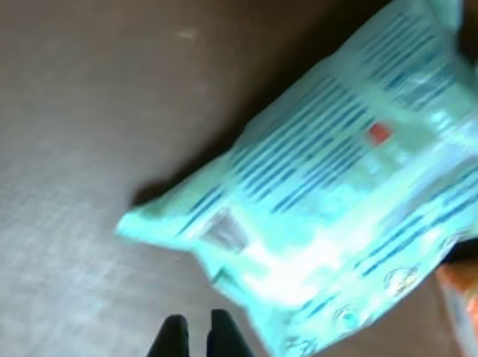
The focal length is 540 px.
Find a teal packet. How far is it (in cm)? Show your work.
Location: (381, 169)
Endpoints: (285, 93), (432, 267)
Size in pixels = sqrt((432 - 285)^2 + (267 - 93)^2) = 228 px
Real size: about 6.7 cm
Depth = focal length * real size / size in pixels = 540 * 6.7 / 228 = 15.9 cm
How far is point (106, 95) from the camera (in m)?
0.179
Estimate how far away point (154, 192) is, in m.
0.187
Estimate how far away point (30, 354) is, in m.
0.204
